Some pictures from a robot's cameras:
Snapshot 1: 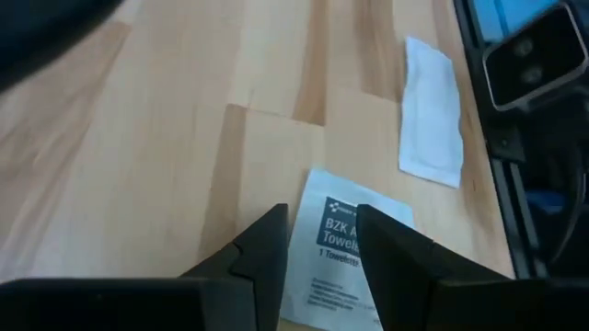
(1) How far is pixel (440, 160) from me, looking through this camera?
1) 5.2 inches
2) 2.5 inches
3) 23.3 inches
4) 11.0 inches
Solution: 1) 5.2 inches
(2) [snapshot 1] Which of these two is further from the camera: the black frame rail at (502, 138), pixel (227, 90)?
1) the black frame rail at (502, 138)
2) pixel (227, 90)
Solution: 1) the black frame rail at (502, 138)
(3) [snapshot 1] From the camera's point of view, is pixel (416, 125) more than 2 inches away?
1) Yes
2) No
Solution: 1) Yes
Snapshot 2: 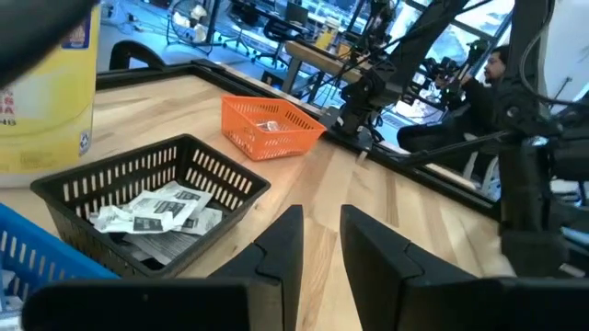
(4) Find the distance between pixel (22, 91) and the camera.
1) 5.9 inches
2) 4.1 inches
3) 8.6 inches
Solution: 3) 8.6 inches
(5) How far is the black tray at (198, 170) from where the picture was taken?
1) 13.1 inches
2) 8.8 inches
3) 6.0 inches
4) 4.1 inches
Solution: 1) 13.1 inches
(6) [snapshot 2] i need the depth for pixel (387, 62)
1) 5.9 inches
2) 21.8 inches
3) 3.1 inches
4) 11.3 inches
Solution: 2) 21.8 inches
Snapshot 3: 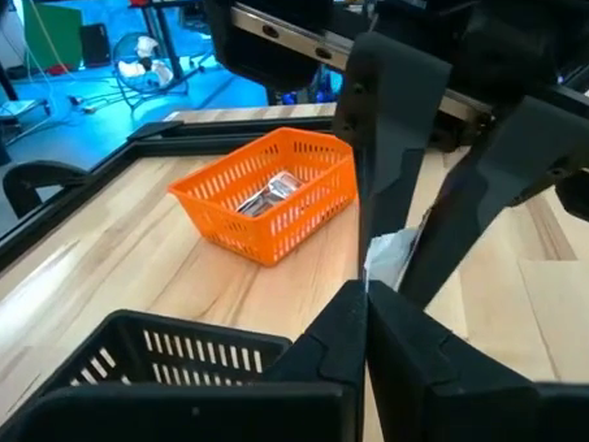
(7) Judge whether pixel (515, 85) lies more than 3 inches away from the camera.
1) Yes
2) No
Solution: 1) Yes
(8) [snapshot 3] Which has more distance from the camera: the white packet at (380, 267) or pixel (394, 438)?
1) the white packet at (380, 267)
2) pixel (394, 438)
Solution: 1) the white packet at (380, 267)
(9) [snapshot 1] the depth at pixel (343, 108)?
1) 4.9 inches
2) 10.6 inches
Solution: 1) 4.9 inches
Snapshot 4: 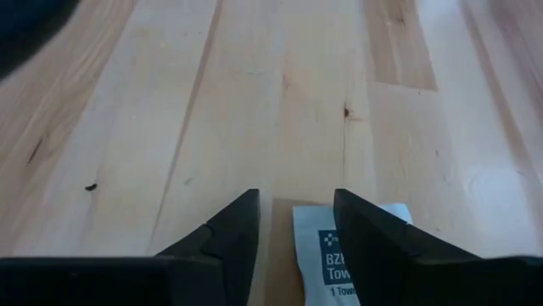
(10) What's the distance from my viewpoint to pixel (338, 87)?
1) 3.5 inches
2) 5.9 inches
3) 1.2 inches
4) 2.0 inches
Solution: 2) 5.9 inches
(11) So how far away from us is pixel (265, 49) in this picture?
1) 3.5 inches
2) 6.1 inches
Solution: 2) 6.1 inches
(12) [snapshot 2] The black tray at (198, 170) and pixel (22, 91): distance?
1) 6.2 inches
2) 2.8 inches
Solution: 1) 6.2 inches
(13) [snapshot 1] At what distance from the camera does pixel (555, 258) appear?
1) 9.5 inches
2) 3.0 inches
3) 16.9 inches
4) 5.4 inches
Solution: 4) 5.4 inches
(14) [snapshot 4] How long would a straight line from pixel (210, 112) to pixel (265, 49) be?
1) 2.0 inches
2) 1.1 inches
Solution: 1) 2.0 inches
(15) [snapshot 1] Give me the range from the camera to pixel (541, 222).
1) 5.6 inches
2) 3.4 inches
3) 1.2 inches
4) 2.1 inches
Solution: 1) 5.6 inches
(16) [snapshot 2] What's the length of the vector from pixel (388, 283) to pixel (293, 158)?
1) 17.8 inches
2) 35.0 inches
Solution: 1) 17.8 inches
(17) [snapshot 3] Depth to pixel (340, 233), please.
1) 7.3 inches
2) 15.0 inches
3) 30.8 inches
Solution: 2) 15.0 inches
